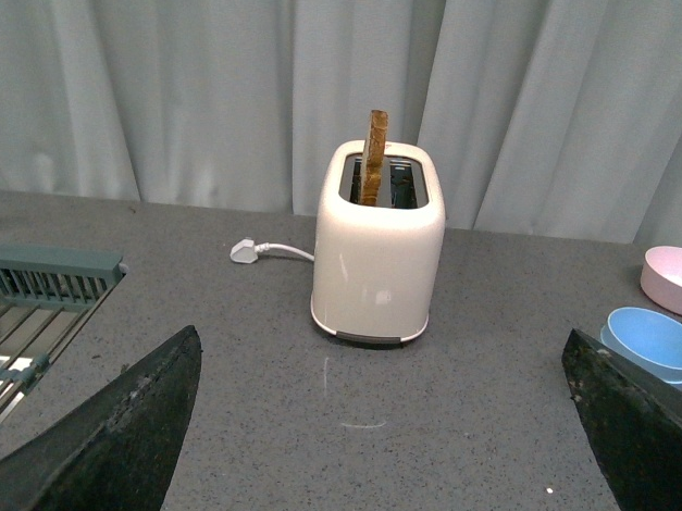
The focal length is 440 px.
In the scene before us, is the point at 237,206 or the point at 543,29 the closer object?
the point at 543,29

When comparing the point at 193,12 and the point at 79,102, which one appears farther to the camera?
the point at 79,102

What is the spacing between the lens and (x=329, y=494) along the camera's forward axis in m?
0.347

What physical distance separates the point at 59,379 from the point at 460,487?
1.296ft

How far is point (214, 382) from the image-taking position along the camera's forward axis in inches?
17.09

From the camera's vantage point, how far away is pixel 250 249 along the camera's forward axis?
60.7 centimetres

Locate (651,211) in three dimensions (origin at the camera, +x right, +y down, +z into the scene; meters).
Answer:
(0.507, -0.072, 0.707)

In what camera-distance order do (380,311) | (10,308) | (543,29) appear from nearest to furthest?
(380,311)
(543,29)
(10,308)

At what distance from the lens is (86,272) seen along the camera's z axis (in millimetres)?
584

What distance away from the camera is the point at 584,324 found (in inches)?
21.39

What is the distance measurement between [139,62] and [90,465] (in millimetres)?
714

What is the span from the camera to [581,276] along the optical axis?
0.633 meters

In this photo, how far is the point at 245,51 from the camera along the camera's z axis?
2.002ft

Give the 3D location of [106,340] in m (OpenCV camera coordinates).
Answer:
(-0.261, 0.095, 0.476)

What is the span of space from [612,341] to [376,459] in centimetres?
25.4

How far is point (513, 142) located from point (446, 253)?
187 millimetres

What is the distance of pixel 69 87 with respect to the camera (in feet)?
2.144

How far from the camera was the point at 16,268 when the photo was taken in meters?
0.587

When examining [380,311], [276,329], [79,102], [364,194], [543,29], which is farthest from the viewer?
[79,102]

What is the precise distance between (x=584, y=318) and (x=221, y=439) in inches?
18.14

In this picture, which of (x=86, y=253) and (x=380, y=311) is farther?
(x=86, y=253)

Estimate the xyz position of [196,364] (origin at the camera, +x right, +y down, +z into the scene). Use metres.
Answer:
(-0.033, 0.025, 0.097)

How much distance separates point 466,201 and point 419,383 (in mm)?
366
